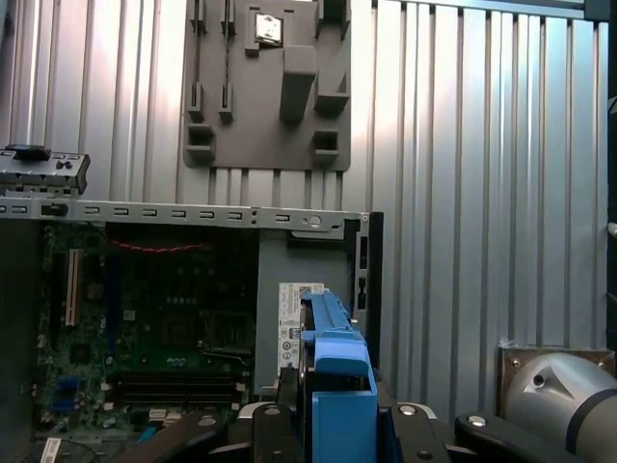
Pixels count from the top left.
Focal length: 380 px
I'd like the distance from the camera to the surface at (544, 435). Report lengths in millimetres. Number only.
438
the depth at the surface at (279, 349) (millimetres)? Number only.
317
Depth estimate for the surface at (383, 361), please. Report lengths in millimetres. Number only.
488
Would you say the surface at (244, 260) or the surface at (45, 195) is farther from the camera?
surface at (244, 260)
Distance between the surface at (491, 445) and the surface at (544, 435) please
Report lengths in millimetres. Number only.
449
Report the depth value at the surface at (491, 445). Report lengths in millimetres. Number only.
96
What's the camera depth reading for the surface at (405, 249) (millimetres)? Number only.
496
